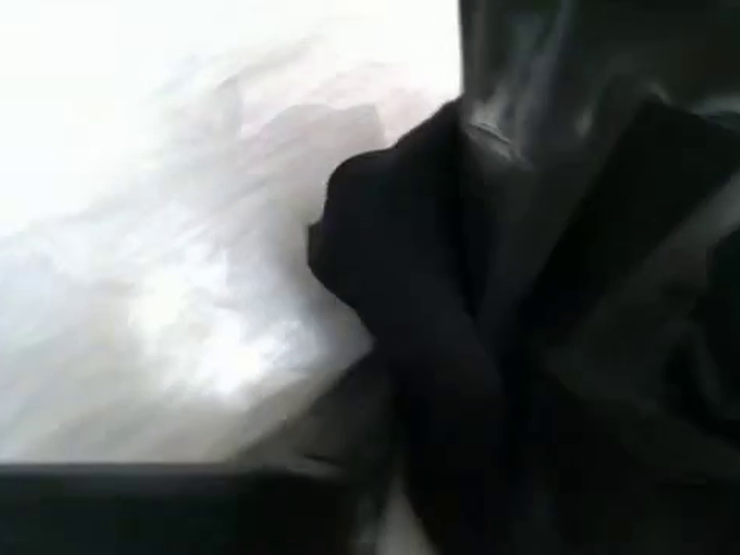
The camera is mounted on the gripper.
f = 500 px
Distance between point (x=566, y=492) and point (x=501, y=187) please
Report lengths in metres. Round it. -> Approx. 0.06 m.
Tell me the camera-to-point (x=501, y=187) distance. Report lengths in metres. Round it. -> Approx. 0.08 m.
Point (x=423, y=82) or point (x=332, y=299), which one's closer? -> Point (x=332, y=299).
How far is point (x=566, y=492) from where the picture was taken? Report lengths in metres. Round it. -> Approx. 0.09 m.
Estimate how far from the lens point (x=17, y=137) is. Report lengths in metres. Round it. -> Approx. 0.08 m.
